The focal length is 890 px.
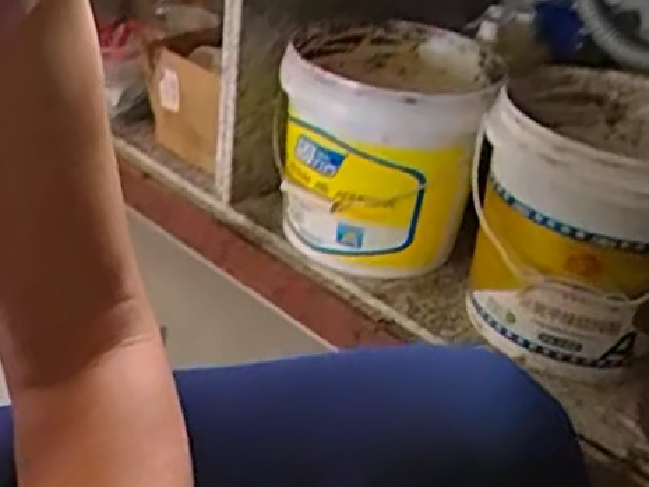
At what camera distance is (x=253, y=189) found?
1212 mm

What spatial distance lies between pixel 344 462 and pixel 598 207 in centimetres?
44.7

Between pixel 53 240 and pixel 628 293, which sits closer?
pixel 53 240

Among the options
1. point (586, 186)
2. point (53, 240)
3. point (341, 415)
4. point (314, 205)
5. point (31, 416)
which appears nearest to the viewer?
point (53, 240)

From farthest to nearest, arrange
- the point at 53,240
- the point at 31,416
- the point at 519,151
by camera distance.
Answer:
the point at 519,151, the point at 31,416, the point at 53,240

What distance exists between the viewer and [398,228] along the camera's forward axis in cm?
103.4

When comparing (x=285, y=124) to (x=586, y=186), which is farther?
(x=285, y=124)

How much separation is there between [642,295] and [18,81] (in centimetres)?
72.7

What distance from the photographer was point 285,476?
426mm

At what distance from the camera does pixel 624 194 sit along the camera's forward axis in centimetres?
74.9

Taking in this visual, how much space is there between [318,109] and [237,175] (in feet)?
0.788

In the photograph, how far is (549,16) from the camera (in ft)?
3.765

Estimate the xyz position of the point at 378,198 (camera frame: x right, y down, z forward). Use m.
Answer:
(0.062, -0.051, 1.013)

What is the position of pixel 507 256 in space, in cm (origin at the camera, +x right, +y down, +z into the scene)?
(18.4, 1.3, 89.6)

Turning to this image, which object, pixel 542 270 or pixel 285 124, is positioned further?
pixel 285 124

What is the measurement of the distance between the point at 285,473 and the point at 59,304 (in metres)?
0.153

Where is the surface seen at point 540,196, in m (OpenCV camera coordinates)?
(0.205, -0.045, 0.845)

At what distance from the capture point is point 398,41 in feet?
3.882

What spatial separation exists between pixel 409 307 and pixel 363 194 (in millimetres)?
143

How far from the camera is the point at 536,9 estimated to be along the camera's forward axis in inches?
47.02

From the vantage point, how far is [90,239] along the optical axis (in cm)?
32.6

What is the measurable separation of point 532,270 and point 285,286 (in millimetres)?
354

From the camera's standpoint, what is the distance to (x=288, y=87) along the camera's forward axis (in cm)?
103.9
